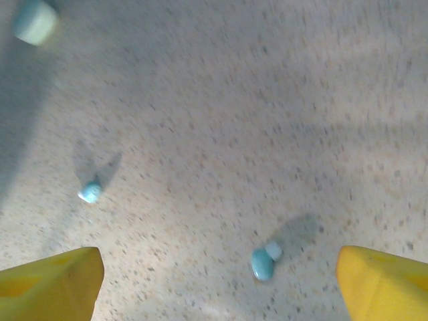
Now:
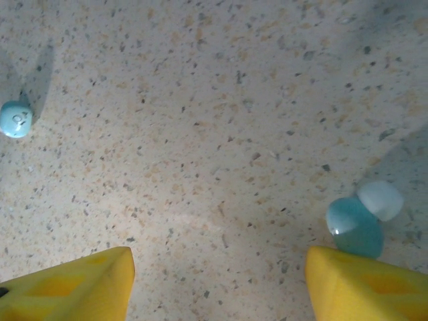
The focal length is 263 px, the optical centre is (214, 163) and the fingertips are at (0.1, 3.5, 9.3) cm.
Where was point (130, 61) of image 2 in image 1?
[165, 170]
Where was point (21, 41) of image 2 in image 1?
[102, 148]
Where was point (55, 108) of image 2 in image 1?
[115, 187]
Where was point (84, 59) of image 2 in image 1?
[139, 164]
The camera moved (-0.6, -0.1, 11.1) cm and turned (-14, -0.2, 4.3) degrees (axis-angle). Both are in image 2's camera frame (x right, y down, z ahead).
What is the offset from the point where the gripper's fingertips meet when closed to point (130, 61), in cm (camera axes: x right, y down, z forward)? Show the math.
Same point in image 1: (165, 170)
Lens distortion: small
With the camera's turn undone = (165, 170) rotated by (14, 0.2, -4.3) degrees = (163, 109)
Parallax in y = 109 - 61 = 48 px
Pixels from centre = 109 - 163 = -54 px
Depth = (focal length * move down - pixels from centre * move ahead) / parallax = (263 * (-0.1) - (-54) * 11.1) / 48 = (-26.3 - (-599.4)) / 48 = 573.1 / 48 = 11.9 cm
Right of the camera = (x - centre x) * depth / focal length = (130 - 214) * 11.9 / 263 = -3.8 cm
Down from the camera = (y - centre y) * depth / focal length = (61 - 163) * 11.9 / 263 = -4.6 cm
Offset = (right, down, depth) - fingertips = (-3.8, -4.6, 11.9) - (0.1, 3.5, 9.3) = (-3.9, -8.1, 2.6) cm
If I closed now, would that point be between the fingertips? no
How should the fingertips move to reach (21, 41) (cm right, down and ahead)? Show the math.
Same point in image 1: (102, 148)
Lens distortion: small
With the camera's turn undone = (102, 148) rotated by (14, 0.2, -4.3) degrees = (95, 90)
Parallax in x = 95 - 21 = 74 px
Pixels from centre = 95 - 214 = -119 px
Depth = (focal length * move right - pixels from centre * move ahead) / parallax = (263 * (-0.6) - (-119) * 11.1) / 74 = (-157.8 - (-1320.9)) / 74 = 1163.1 / 74 = 15.7 cm
Right of the camera: about -11.7 cm
Down from the camera: about -7.4 cm
Offset = (right, down, depth) - fingertips = (-11.7, -7.4, 15.7) - (0.1, 3.5, 9.3) = (-11.8, -10.9, 6.4) cm
If I closed now, would that point be between the fingertips? no
